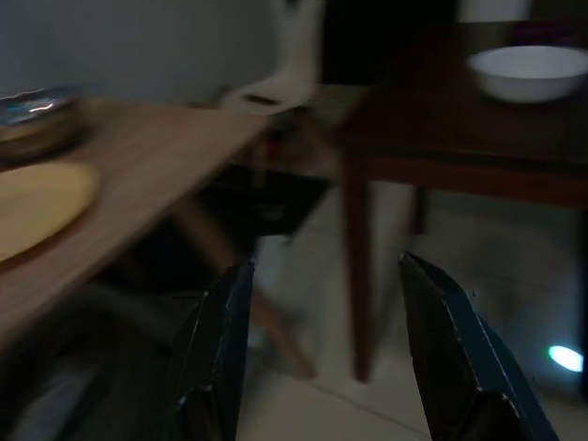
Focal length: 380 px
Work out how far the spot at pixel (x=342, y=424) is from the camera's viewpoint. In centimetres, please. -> Roughly 84.7 cm from the viewpoint.
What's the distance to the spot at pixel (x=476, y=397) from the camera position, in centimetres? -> About 6.6 cm from the camera.
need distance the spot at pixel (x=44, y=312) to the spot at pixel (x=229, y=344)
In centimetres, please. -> They're about 30.7 cm apart.
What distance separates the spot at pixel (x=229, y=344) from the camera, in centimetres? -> 7.8 cm or so.
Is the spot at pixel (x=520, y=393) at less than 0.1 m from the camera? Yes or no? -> Yes.
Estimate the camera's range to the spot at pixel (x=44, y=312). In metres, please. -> Roughly 0.313 m from the viewpoint.
